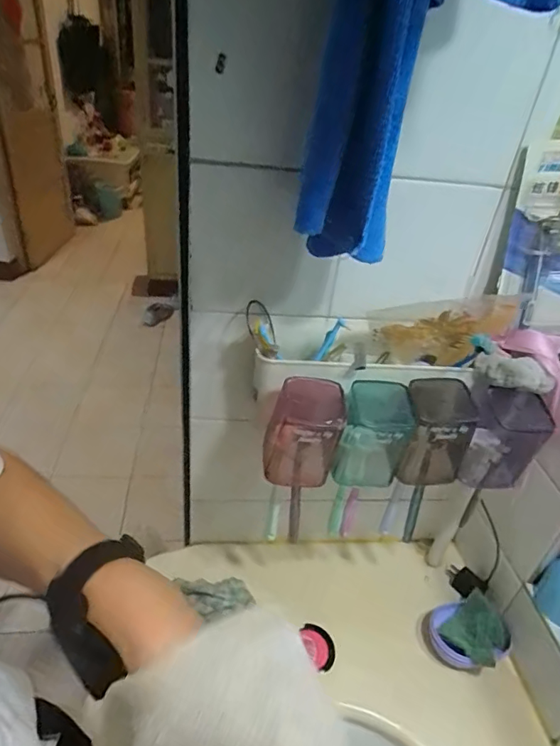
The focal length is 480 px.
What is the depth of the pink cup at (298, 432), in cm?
48.9
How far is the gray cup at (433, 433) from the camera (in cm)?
51.3
